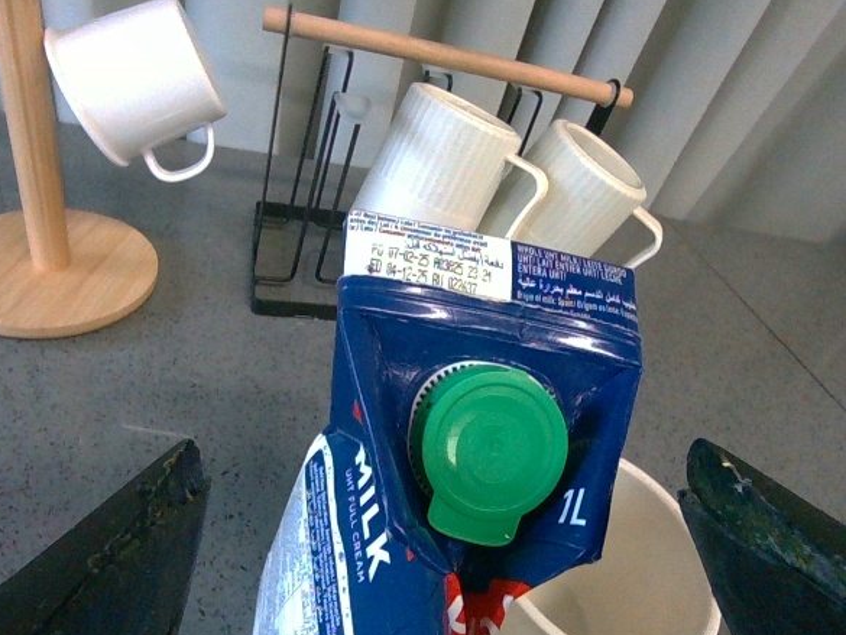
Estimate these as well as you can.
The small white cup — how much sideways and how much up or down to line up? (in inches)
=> 5.2 in to the left, then 1.3 in up
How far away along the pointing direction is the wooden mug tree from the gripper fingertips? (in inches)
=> 9.6 in
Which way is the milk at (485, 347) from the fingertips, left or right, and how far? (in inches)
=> 0.4 in to the right
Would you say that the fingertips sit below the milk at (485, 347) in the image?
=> yes
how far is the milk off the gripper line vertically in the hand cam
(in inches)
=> 0.4 in up
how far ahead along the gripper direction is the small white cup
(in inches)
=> 9.2 in
